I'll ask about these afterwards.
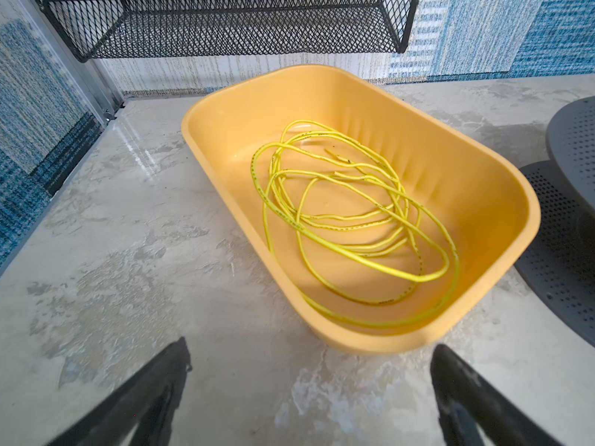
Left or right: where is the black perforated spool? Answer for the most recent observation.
Right

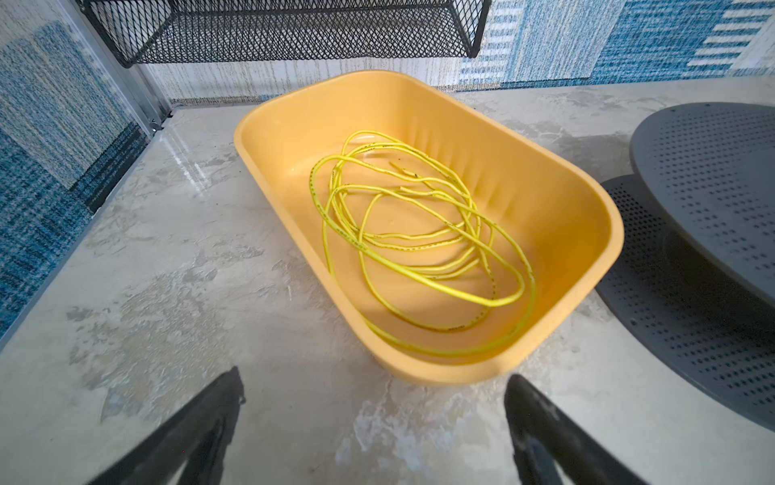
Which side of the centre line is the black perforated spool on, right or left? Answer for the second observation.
Right

